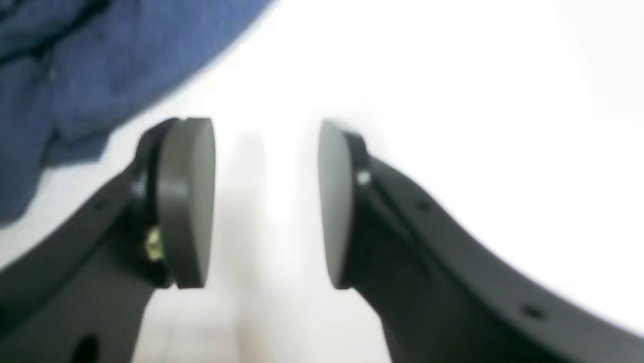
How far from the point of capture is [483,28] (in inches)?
8.50

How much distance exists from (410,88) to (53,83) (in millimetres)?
212

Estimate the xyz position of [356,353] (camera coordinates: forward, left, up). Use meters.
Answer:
(0.182, -0.014, -0.075)

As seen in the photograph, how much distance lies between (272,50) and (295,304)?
0.451ft

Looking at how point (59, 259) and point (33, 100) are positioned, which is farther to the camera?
point (33, 100)

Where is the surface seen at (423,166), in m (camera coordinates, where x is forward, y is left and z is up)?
(0.200, -0.047, 0.007)

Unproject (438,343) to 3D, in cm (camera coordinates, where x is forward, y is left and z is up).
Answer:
(7.1, -1.9, -2.7)

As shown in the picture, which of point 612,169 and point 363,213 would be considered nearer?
point 363,213

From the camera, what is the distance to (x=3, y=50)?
0.223 m

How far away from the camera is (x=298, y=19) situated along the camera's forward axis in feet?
0.749

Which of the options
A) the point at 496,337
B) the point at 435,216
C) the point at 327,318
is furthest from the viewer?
the point at 327,318

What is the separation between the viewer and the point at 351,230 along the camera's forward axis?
3.59 inches

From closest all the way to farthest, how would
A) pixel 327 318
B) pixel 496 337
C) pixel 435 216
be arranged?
pixel 496 337 < pixel 435 216 < pixel 327 318

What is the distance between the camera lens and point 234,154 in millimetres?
211

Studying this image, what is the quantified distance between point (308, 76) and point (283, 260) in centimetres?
9.9

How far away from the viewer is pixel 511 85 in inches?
8.15

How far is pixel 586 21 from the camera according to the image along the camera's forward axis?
0.212 meters

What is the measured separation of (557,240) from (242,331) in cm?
14.3

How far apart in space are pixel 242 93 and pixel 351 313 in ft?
0.417

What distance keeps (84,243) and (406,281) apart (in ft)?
0.194

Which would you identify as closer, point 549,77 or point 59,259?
point 59,259

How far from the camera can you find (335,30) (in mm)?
224

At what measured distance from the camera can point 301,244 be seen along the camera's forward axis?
0.642ft
